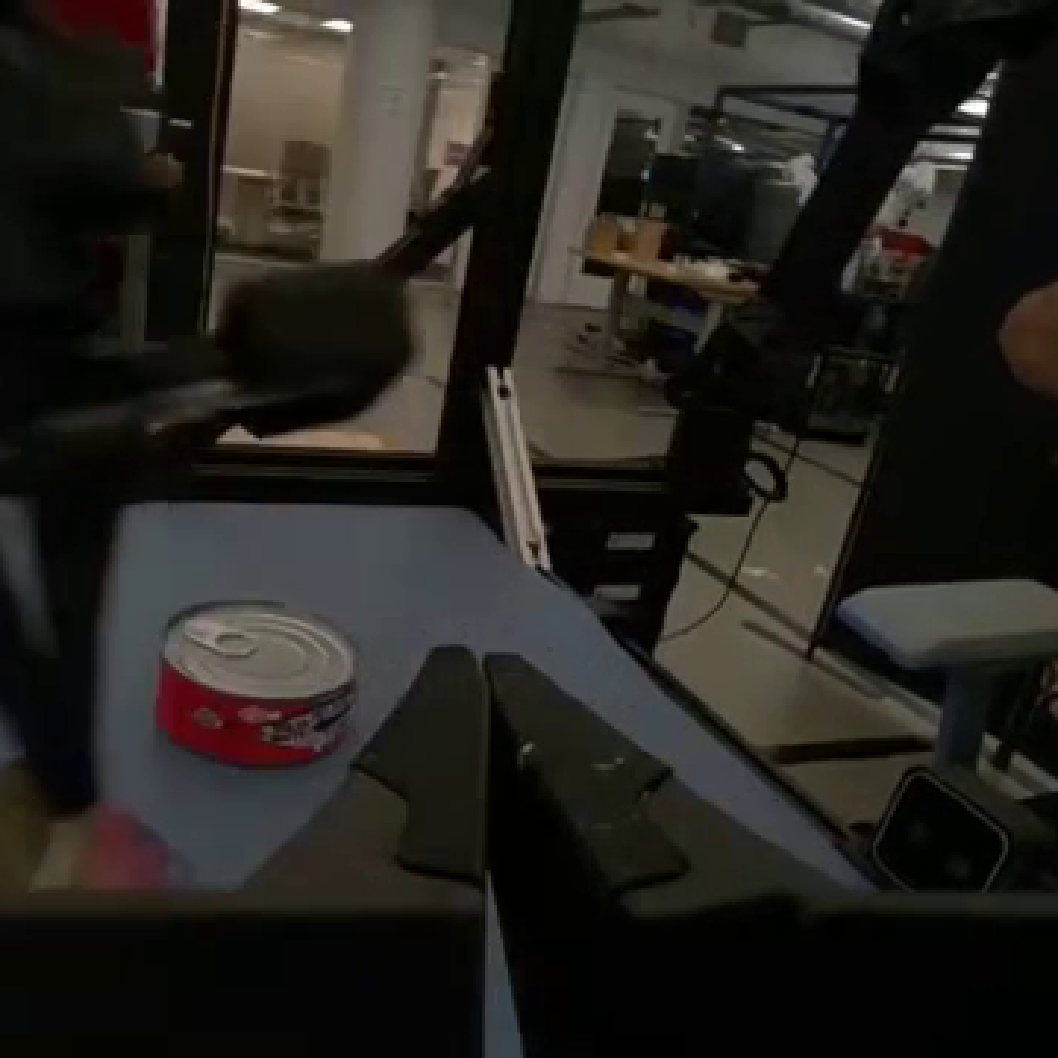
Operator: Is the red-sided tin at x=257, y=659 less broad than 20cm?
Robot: Yes
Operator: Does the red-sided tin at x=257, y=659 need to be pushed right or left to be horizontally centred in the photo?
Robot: right
